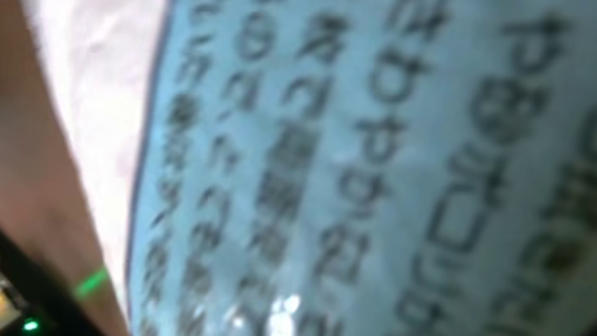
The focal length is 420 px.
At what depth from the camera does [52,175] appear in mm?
263

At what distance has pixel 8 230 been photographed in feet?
1.433

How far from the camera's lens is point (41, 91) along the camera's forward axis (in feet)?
0.684

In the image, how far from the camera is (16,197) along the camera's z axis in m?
0.345

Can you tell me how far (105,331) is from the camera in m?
0.390

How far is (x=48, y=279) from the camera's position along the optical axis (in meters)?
0.438

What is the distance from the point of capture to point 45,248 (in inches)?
14.59

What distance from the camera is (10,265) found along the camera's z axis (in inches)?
18.20

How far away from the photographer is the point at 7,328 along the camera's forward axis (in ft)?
1.384
